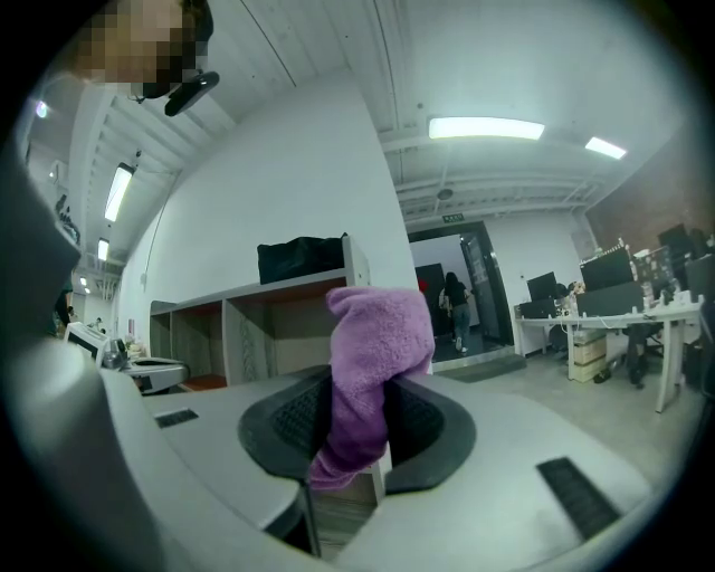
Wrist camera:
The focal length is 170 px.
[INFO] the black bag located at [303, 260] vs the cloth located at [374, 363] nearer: The cloth
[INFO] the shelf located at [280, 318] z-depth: 0.38 m
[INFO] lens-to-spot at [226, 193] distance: 0.60 m
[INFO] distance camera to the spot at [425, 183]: 1.91 m
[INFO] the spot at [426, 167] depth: 1.73 m
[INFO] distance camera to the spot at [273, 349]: 0.37 m
